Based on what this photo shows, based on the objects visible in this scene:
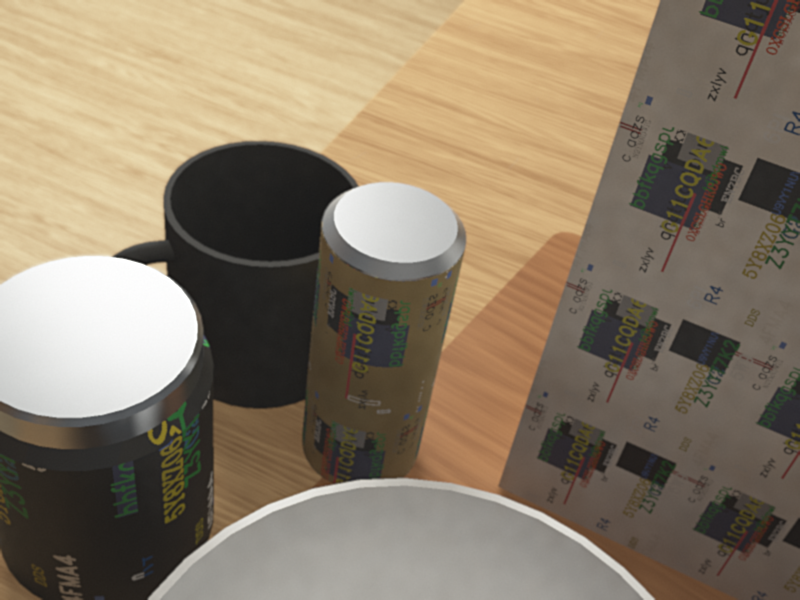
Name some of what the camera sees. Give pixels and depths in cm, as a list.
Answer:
- jar (102, 429): 30.7 cm

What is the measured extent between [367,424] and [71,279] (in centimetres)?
12.8

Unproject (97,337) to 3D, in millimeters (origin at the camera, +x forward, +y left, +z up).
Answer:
(327, 100, -12)

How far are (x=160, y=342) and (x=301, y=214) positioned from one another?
16.7 cm

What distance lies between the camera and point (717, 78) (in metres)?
0.29

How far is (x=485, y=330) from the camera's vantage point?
51.6cm

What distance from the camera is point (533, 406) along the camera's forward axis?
15.88 inches

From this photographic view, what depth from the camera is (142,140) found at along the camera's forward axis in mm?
1640

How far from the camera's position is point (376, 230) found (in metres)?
0.35

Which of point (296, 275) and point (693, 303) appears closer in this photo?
point (693, 303)

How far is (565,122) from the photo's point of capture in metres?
0.67

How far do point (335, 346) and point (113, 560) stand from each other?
4.33 inches

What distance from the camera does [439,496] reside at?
1.147ft

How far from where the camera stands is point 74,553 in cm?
34.5

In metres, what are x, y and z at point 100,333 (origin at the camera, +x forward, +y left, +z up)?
(0.328, 0.099, -0.011)

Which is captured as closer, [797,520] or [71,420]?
[71,420]

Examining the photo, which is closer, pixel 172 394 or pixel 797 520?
pixel 172 394

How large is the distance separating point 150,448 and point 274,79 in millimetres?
1575
